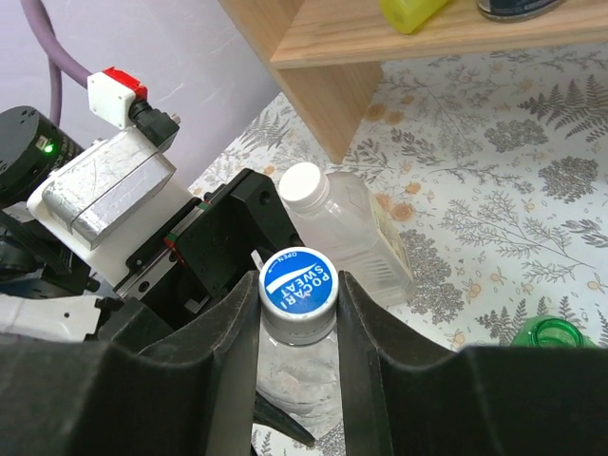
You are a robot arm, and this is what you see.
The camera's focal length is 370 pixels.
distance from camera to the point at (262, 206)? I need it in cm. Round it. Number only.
20
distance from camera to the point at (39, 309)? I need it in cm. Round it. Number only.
44
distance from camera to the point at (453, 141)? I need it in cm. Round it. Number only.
52
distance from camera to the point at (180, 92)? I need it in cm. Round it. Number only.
70
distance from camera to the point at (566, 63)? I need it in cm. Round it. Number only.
50
